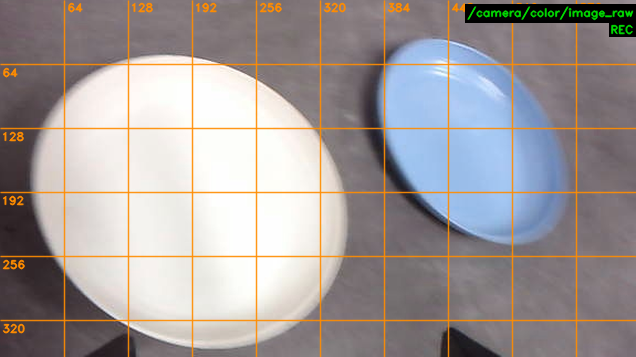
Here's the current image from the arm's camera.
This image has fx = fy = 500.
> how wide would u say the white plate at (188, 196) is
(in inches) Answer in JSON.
{"value_in": 8.2}
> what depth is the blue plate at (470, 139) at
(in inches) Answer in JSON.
{"value_in": 19.0}
